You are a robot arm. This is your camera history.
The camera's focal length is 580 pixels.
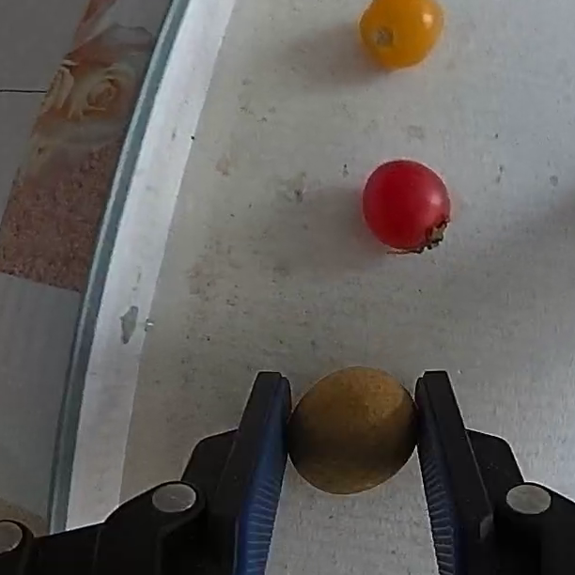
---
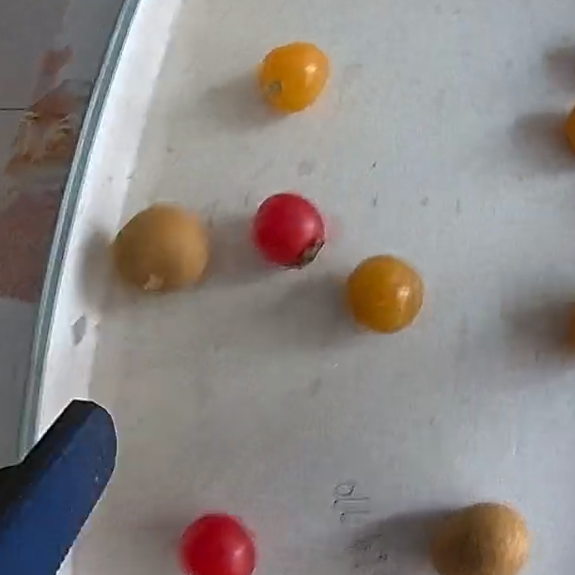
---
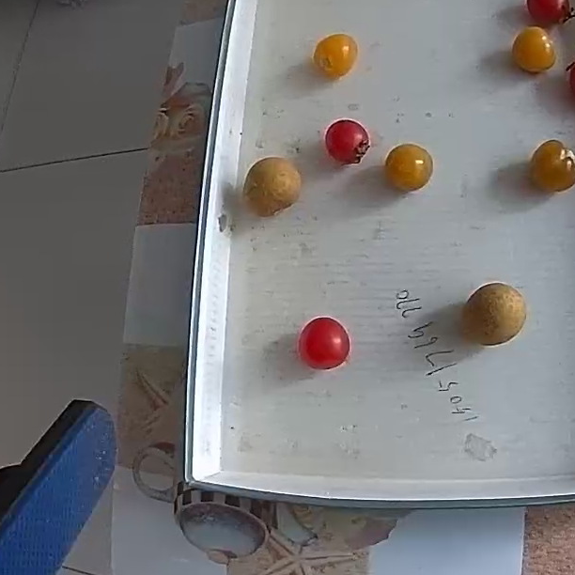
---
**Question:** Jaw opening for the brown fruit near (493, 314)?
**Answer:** 0.026 m

